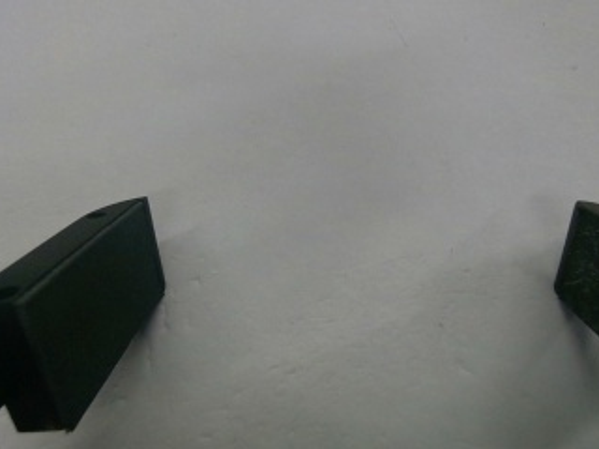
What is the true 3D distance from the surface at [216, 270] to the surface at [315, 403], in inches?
2.0 in
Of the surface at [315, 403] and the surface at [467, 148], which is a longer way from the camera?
the surface at [467, 148]
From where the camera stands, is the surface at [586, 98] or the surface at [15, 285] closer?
the surface at [15, 285]
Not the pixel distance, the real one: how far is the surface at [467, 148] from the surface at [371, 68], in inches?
1.9 in
